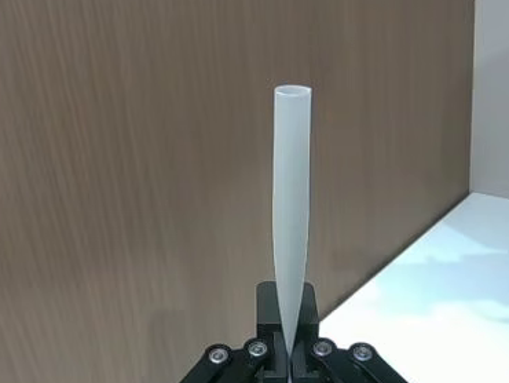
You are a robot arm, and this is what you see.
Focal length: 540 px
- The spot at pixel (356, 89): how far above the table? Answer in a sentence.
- Relative to the table, the height of the spot at pixel (356, 89) is 22.0 centimeters.
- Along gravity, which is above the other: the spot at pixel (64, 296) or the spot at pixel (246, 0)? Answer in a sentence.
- Of the spot at pixel (64, 296) and the spot at pixel (246, 0), the spot at pixel (246, 0) is higher.
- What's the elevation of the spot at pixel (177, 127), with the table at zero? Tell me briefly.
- The spot at pixel (177, 127) is 23.8 centimeters above the table.
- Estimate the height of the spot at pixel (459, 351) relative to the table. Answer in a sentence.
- Relative to the table, the height of the spot at pixel (459, 351) is 0.0 centimeters.
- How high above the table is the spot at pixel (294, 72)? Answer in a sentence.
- Measured up from the table, the spot at pixel (294, 72) is at 25.3 centimeters.
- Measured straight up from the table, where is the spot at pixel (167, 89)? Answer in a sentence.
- Relative to the table, the height of the spot at pixel (167, 89) is 26.5 centimeters.
